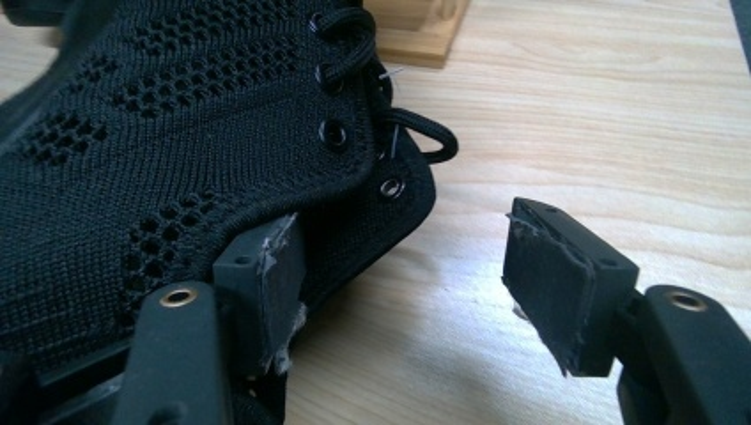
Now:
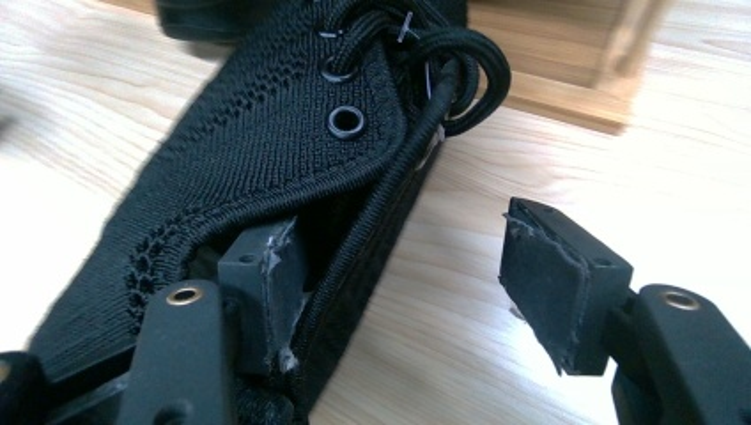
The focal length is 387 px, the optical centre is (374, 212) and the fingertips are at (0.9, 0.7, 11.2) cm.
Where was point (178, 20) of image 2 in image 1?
[20, 4]
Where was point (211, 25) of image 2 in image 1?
[55, 7]
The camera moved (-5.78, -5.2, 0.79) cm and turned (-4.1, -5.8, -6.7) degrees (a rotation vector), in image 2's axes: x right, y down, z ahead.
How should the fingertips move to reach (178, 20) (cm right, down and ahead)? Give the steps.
Same point in image 1: (20, 4)
Lens distortion: small
Without the rotation = (20, 4) rotated by (4.1, 5.8, 6.7) degrees = (99, -51)
Parallax in x = 99 - 178 = -79 px
Pixels from centre = 99 - 374 = -275 px
Depth = (focal length × move right - pixels from centre × move ahead) / parallax = (387 × (-5.78) - (-275) × 0.79) / (-79) = (-2236.86 - (-217.25)) / (-79) = -2019.61 / (-79) = 25.6 cm
Right of the camera ≈ -13.2 cm
Down from the camera ≈ -12.9 cm
Offset = (right, down, depth) - fingertips = (-13.2, -12.9, 25.6) - (0.9, 0.7, 11.2) = (-14.1, -13.6, 14.4) cm
If I closed now, would that point be between the fingertips? no
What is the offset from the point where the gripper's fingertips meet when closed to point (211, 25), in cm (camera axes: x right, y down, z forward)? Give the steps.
Same point in image 1: (55, 7)
Lens distortion: small
Without the rotation = (55, 7) rotated by (4.1, 5.8, 6.7) degrees = (130, -47)
Parallax in x = 130 - 211 = -81 px
Pixels from centre = 130 - 374 = -244 px
Depth = (focal length × move right - pixels from centre × move ahead) / parallax = (387 × (-5.78) - (-244) × 0.79) / (-81) = (-2236.86 - (-192.76)) / (-81) = -2044.1 / (-81) = 25.2 cm
Right of the camera ≈ -10.8 cm
Down from the camera ≈ -12.3 cm
Offset = (right, down, depth) - fingertips = (-10.8, -12.3, 25.2) - (0.9, 0.7, 11.2) = (-11.7, -13.0, 14.0) cm
If I closed now, would that point be between the fingertips? no
